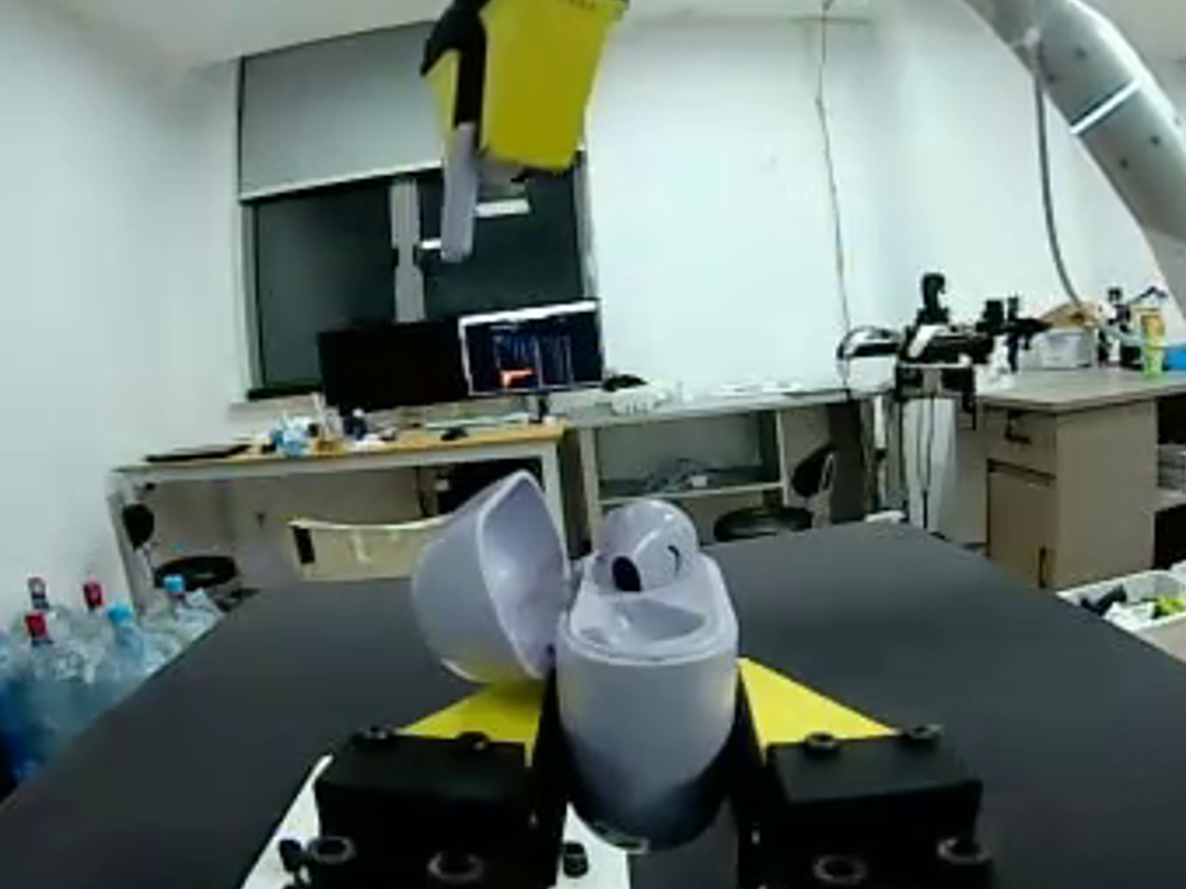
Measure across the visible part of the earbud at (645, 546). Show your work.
Physical size ≈ 1.5 cm
Edge pixels: (599, 546), (697, 546)
Size in pixels = 697 - 599 = 98 px
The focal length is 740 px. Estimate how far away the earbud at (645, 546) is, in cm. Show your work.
Depth = focal length * physical size / size in pixels = 740 * 1.5 / 98 = 11.3 cm
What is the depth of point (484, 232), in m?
3.024
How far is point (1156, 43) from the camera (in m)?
2.882
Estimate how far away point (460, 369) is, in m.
2.635
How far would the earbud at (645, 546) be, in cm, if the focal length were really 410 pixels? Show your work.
Depth = focal length * physical size / size in pixels = 410 * 1.5 / 98 = 6.3 cm
